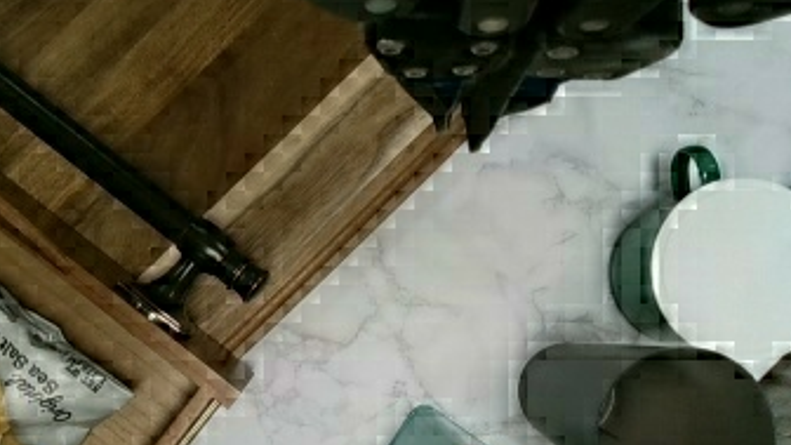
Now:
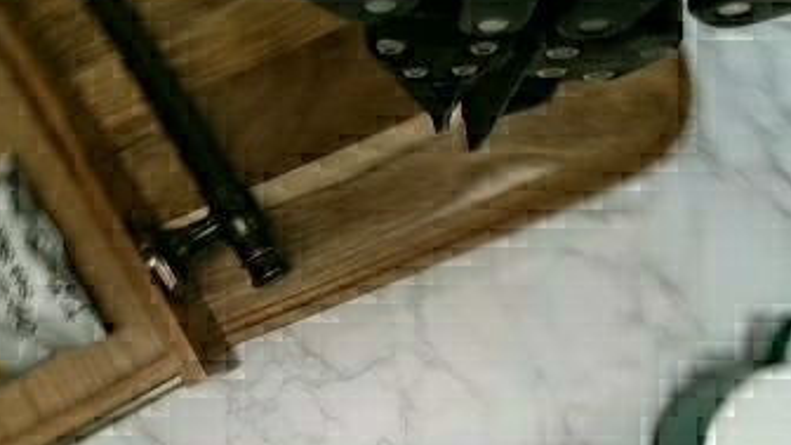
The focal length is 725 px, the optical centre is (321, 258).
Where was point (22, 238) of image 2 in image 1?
[27, 341]
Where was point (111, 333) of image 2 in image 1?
[135, 390]
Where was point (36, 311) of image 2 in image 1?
[65, 400]
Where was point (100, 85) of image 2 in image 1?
[34, 174]
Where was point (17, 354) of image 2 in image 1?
[61, 443]
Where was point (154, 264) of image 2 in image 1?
[154, 317]
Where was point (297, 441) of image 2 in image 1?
[327, 413]
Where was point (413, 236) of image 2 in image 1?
[355, 204]
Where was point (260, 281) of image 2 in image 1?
[249, 295]
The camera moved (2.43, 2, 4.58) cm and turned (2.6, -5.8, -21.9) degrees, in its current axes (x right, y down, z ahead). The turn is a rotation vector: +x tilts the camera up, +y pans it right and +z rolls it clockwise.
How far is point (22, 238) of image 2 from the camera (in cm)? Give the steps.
Match in image 1: (27, 341)
Lens distortion: small
With the camera's turn undone = (27, 341) rotated by (-2.6, 5.8, 21.9) degrees = (92, 272)
Disparity in x = 92 − 22 = 70 px
Pixels from centre = 92 − 321 = -229 px
Depth = (focal length × move right − pixels from centre × move ahead) / disparity = (725 × 2.43 − (-229) × 4.58) / 70 = (1761.75 − (-1048.82)) / 70 = 2810.57 / 70 = 40.2 cm
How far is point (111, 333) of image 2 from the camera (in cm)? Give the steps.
Match in image 1: (135, 390)
Lens distortion: small
With the camera's turn undone = (135, 390) rotated by (-2.6, 5.8, 21.9) degrees = (168, 356)
Disparity in x = 168 − 111 = 57 px
Pixels from centre = 168 − 321 = -153 px
Depth = (focal length × move right − pixels from centre × move ahead) / disparity = (725 × 2.43 − (-153) × 4.58) / 57 = (1761.75 − (-700.74)) / 57 = 2462.49 / 57 = 43.2 cm
